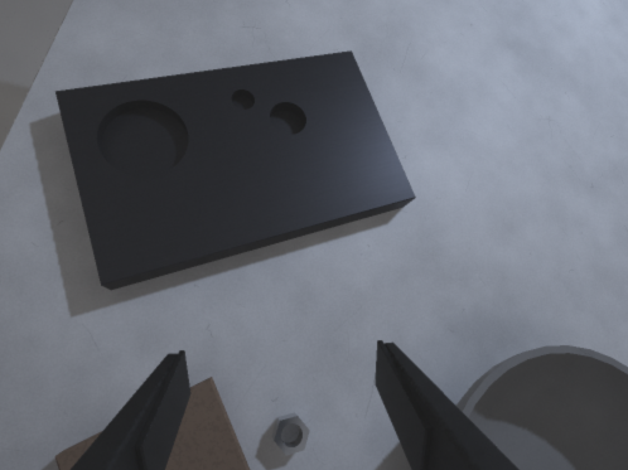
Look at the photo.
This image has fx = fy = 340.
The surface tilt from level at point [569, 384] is 46°.
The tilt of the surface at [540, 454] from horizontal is 0°.
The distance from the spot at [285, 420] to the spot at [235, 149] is 0.12 m.
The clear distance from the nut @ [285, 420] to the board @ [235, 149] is 0.07 m.
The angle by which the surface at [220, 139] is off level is 0°.
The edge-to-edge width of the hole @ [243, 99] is 0.01 m.
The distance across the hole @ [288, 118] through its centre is 0.02 m.
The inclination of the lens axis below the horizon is 67°.
